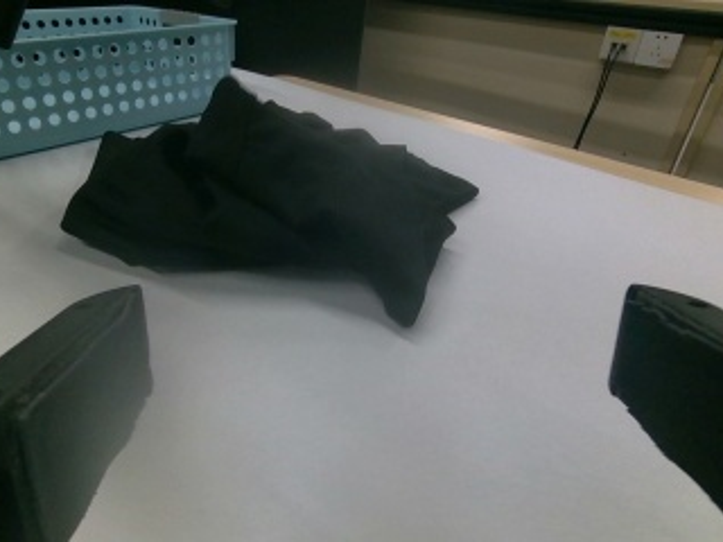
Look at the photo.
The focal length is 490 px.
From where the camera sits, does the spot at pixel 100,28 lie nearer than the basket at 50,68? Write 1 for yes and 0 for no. 0
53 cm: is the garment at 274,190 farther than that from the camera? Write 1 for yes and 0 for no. 0
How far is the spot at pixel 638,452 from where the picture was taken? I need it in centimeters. 18.1 cm
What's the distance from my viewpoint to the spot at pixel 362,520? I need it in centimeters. 15.3 cm
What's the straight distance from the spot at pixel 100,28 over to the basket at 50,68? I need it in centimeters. 24.6 cm
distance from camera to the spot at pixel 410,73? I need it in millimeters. 1684 mm
